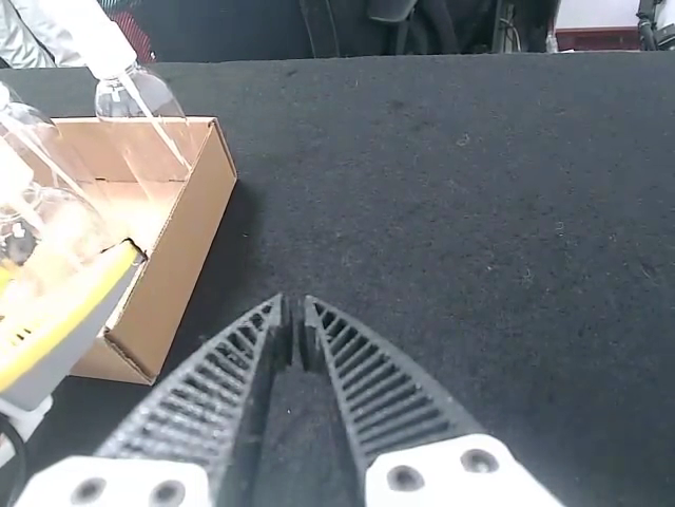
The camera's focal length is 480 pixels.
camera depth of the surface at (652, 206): 26 cm
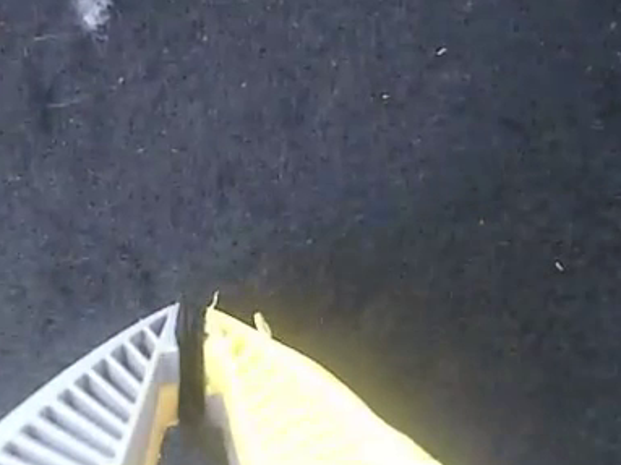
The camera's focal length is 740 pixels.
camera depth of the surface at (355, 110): 14 cm
